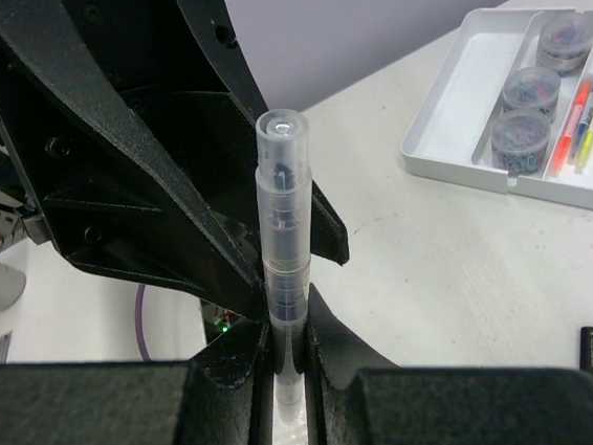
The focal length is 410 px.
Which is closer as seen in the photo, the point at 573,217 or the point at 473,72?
the point at 573,217

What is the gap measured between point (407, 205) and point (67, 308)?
580 millimetres

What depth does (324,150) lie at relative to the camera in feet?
2.10

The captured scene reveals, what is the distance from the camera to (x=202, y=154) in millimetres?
148

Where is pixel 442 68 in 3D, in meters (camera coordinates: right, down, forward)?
(0.206, -0.217, 0.583)

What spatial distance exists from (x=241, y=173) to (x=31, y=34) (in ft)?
0.22

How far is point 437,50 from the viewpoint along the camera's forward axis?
0.65m

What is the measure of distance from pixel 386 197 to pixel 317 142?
0.16m

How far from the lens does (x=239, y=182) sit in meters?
0.14

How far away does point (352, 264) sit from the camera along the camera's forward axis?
525 millimetres

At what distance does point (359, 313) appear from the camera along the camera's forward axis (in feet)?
1.60

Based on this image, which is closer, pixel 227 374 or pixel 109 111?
pixel 227 374

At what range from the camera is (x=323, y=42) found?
2.180ft

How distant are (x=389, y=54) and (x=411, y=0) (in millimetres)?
90

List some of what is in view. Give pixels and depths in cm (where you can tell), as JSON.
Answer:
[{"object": "tray", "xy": [454, 111], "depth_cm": 57.5}, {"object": "clear pen", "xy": [284, 226]}]

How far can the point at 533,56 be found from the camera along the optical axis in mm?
564

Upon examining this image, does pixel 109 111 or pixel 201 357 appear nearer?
pixel 201 357

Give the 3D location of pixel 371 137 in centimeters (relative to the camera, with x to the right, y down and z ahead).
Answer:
(11.1, -12.6, 61.5)
